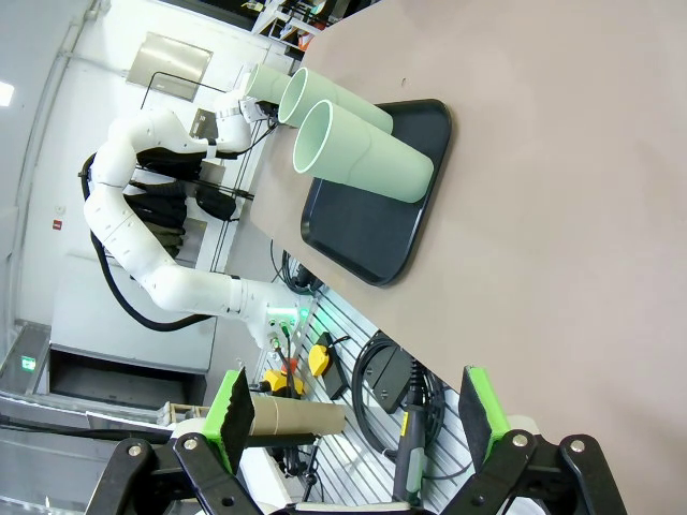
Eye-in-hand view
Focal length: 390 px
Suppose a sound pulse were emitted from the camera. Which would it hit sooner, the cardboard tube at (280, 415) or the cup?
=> the cup
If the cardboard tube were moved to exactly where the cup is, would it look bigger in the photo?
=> yes
